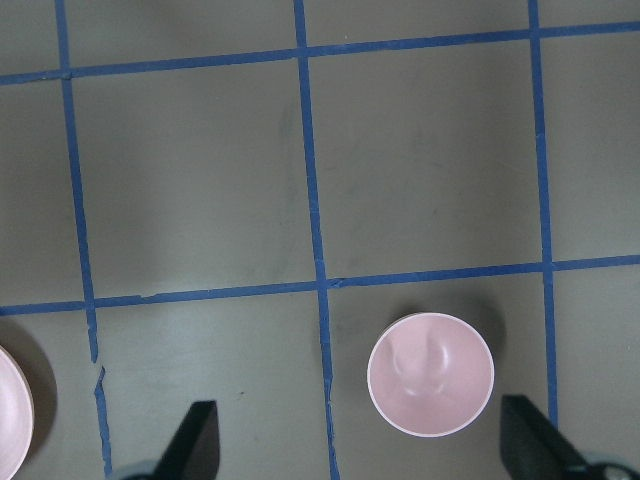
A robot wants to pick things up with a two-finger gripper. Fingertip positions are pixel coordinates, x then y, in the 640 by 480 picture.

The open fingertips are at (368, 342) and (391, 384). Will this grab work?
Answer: No

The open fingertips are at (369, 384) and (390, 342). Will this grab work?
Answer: No

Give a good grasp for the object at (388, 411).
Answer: [[365, 403], [406, 376]]

